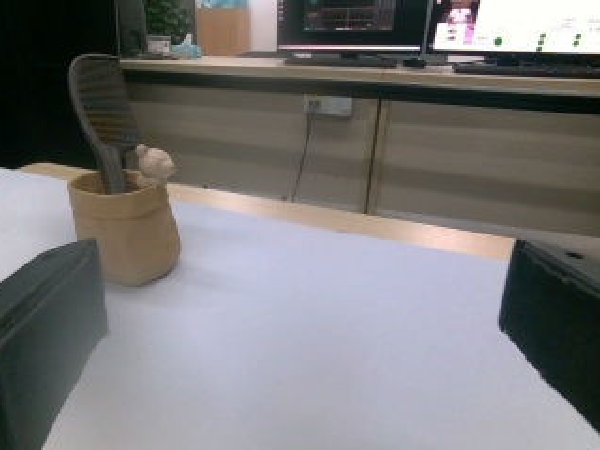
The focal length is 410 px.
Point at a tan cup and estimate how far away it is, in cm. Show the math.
Location: (128, 220)
Edges: (78, 235), (172, 218)
Size in the image = √((172 − 78)² + (235 − 218)²) = 96 px
True size ≈ 7.3 cm
Distance = focal length × true size / size in the image = 410 × 7.3 / 96 = 31.2 cm
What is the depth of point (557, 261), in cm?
7.6
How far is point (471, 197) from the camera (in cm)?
140.5
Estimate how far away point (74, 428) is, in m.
0.210
